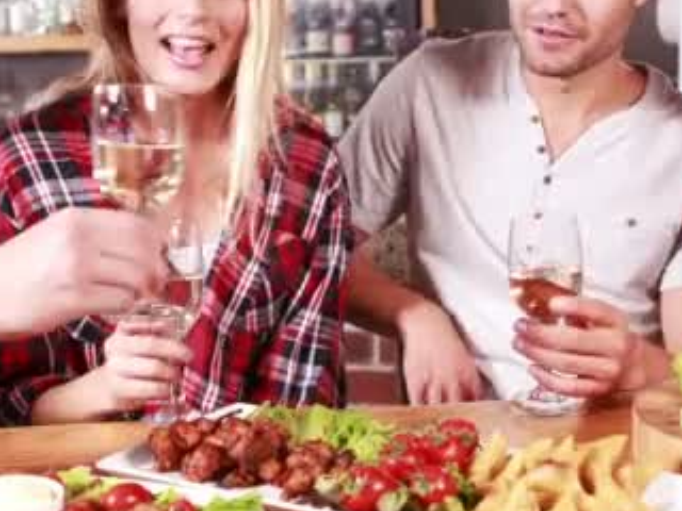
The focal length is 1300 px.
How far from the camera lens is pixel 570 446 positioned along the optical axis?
4.10ft

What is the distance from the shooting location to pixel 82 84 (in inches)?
83.7

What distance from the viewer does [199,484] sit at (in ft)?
4.25

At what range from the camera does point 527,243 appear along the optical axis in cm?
156

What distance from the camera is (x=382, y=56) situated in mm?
5002

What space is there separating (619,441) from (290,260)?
923 mm

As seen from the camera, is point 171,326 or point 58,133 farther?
point 58,133

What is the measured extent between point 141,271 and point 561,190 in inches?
43.4

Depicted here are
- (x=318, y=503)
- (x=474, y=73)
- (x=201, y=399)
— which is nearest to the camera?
(x=318, y=503)

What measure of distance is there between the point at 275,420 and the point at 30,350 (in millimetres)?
656

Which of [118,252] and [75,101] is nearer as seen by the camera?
[118,252]

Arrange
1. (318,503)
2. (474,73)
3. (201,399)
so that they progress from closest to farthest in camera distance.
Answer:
(318,503)
(201,399)
(474,73)

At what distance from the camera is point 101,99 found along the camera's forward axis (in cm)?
136

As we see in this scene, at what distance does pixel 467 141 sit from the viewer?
7.70 ft

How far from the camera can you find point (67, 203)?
2.03m

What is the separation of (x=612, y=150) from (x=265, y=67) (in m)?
0.65

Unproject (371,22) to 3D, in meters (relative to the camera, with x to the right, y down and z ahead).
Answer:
(0.12, -0.90, 5.00)

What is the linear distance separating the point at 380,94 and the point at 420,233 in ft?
0.89

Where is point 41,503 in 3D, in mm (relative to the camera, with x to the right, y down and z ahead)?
(-246, 204, 1085)

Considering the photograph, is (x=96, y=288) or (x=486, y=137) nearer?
(x=96, y=288)

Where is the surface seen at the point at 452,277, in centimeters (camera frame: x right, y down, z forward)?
(20, 4, 232)

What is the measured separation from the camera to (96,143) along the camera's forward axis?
138 cm

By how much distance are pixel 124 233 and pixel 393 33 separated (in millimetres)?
3721
